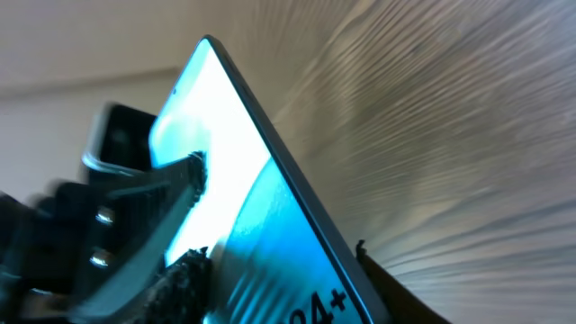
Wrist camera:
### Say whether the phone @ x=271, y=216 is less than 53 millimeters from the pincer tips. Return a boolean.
True

